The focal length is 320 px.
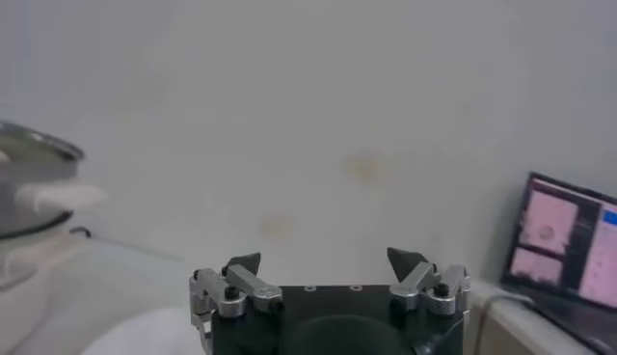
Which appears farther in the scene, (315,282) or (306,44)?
(315,282)

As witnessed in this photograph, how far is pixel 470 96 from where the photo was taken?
2.207 feet

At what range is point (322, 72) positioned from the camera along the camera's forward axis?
652 mm

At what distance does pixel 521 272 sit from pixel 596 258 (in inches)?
7.05

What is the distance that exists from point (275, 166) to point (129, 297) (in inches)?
13.71

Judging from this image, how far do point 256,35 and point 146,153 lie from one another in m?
0.340

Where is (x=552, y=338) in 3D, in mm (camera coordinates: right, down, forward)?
(353, 226, 459)

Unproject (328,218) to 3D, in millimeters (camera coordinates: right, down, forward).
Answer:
(37, 76, 687)

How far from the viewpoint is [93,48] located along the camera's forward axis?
0.651 m

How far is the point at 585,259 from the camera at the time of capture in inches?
26.67

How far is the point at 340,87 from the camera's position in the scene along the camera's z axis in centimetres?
65.7

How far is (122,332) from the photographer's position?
1.288ft

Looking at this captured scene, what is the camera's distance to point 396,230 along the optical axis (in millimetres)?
698

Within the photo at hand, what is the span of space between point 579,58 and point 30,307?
3.387ft

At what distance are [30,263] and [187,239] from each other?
390 mm

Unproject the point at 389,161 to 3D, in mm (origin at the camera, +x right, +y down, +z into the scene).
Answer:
(169, -46, 679)

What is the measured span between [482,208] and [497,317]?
0.882 ft

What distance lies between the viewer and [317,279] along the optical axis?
2.299 feet

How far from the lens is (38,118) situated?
657mm
